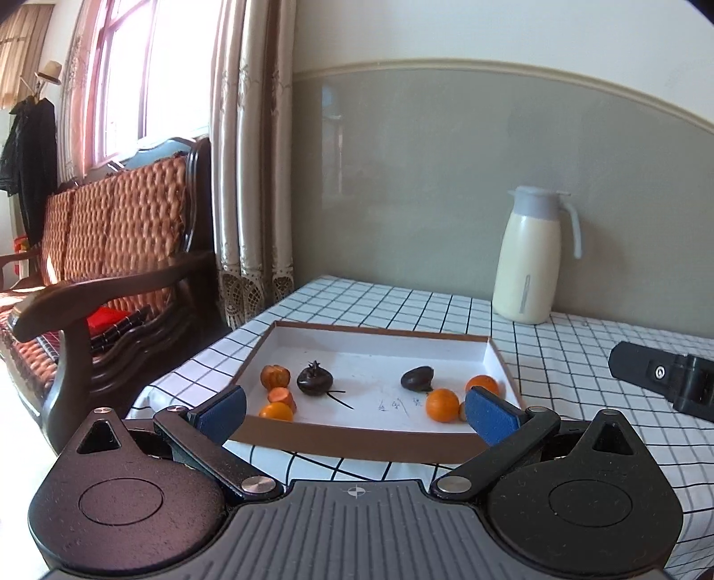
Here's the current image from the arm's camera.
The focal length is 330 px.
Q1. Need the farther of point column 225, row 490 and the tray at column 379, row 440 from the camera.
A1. Between point column 225, row 490 and the tray at column 379, row 440, the greater distance from the camera belongs to the tray at column 379, row 440.

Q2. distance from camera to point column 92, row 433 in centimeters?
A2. The distance from the camera to point column 92, row 433 is 6.8 cm.

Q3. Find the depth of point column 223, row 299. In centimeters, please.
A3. Measured from the camera, point column 223, row 299 is 83.1 cm away.

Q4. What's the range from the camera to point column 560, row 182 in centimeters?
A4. Point column 560, row 182 has a depth from the camera of 58.7 cm.

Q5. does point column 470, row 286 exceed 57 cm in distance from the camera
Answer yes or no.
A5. Yes.

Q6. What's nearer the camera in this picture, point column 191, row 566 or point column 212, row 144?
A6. Point column 191, row 566 and point column 212, row 144 differ in depth, and the closer of them is point column 191, row 566.

